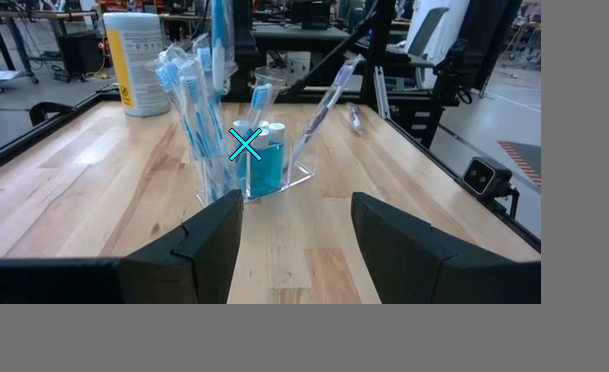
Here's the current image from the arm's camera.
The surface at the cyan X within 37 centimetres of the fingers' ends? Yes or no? Yes
